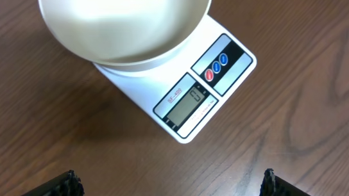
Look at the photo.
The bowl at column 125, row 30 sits 218 millimeters from the gripper's fingertips.
